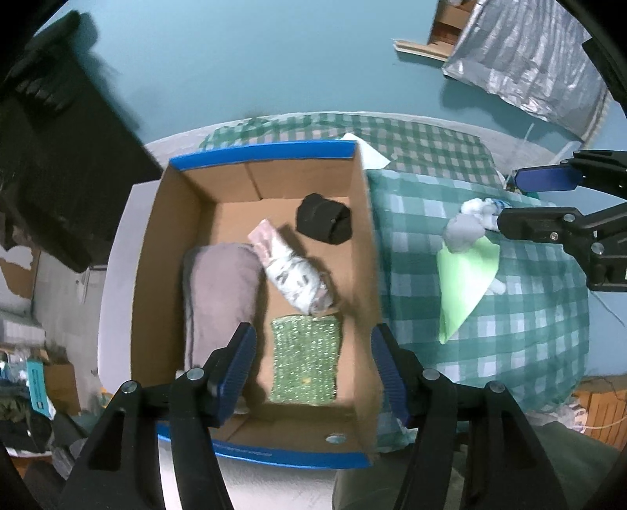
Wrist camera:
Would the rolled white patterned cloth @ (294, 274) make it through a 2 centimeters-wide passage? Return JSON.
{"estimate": false}

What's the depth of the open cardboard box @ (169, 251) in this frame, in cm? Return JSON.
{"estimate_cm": 25.2}

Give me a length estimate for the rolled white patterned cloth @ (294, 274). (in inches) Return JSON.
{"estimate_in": 4.9}

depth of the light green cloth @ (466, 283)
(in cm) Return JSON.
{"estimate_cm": 27.9}

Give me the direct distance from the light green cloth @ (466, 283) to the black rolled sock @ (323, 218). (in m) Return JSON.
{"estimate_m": 0.213}

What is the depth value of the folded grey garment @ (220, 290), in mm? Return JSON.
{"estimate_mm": 264}

